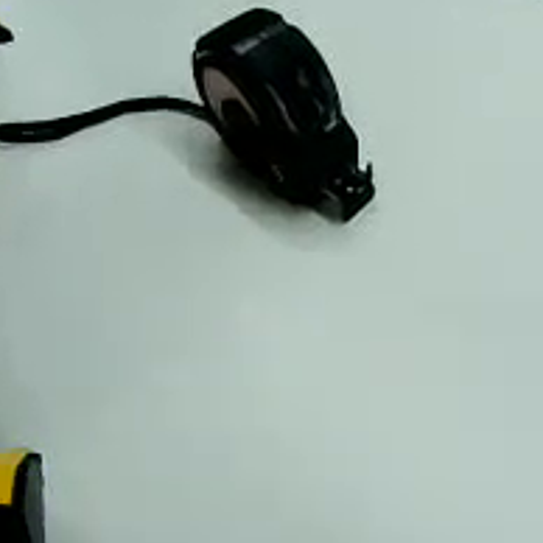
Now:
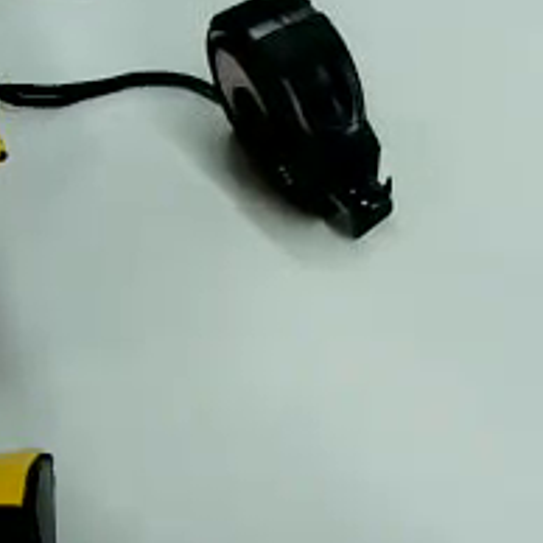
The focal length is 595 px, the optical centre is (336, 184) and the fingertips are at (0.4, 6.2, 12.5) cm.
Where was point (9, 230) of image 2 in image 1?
[21, 254]
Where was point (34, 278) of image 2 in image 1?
[52, 294]
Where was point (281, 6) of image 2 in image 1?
[258, 24]
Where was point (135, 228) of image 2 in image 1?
[144, 238]
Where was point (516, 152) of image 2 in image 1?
[479, 135]
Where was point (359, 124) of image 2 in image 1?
[337, 120]
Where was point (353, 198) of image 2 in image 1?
[339, 187]
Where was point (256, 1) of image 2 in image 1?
[234, 21]
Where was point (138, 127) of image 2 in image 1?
[135, 148]
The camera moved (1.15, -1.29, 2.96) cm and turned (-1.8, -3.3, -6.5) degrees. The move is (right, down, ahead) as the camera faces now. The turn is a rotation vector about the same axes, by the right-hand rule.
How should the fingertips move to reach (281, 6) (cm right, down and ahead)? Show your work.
Same point in image 1: (258, 24)
Lens distortion: small
Without the rotation = (258, 24) rotated by (1.8, 3.3, 6.5) degrees = (312, -1)
Parallax in x = 312 − 281 = 31 px
Pixels from centre = 312 − 336 = -24 px
Depth = (focal length × move right − pixels from centre × move ahead) ÷ parallax = (595 × 1.15 − (-24) × 2.96) ÷ 31 = (684.25 − (-71.04)) ÷ 31 = 755.29 ÷ 31 = 24.4 cm
Right of the camera ≈ -2.3 cm
Down from the camera ≈ -7.5 cm
From the fingertips = (right, down, depth) − fingertips = (-2.3, -7.5, 24.4) − (0.4, 6.2, 12.5) = (-2.7, -13.7, 11.9) cm
Would closing now pinch that exact spot? no
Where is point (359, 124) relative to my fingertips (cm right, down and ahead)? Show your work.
Same point in image 1: (337, 120)
Lens distortion: small
Without the rotation = (337, 120) rotated by (1.8, 3.3, 6.5) degrees = (380, 103)
Parallax in x = 380 − 359 = 21 px
Pixels from centre = 380 − 336 = 44 px
Depth = (focal length × move right − pixels from centre × move ahead) ÷ parallax = (595 × 1.15 − 44 × 2.96) ÷ 21 = (684.25 − 130.24) ÷ 21 = 554.01 ÷ 21 = 26.4 cm
Right of the camera = (x − centre x) × depth ÷ focal length = (359 − 336) × 26.4 ÷ 595 = 1.0 cm
Down from the camera = (y − centre y) × depth ÷ focal length = (124 − 184) × 26.4 ÷ 595 = -2.7 cm
From the fingertips = (right, down, depth) − fingertips = (1.0, -2.7, 26.4) − (0.4, 6.2, 12.5) = (0.6, -8.9, 13.9) cm
Would closing now pinch that exact spot? no
